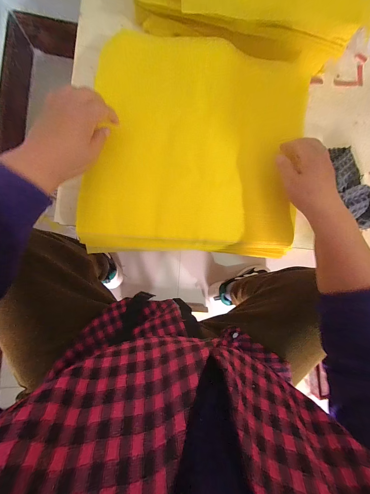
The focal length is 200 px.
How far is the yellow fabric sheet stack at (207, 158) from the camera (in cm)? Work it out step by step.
Opposite edges: (94, 85), (309, 85)
Actual size ≈ 36.4 cm
Size in pixels = 309 − 94 = 215 px
Depth = focal length × actual size / size in pixels = 200 × 36.4 / 215 = 33.9 cm
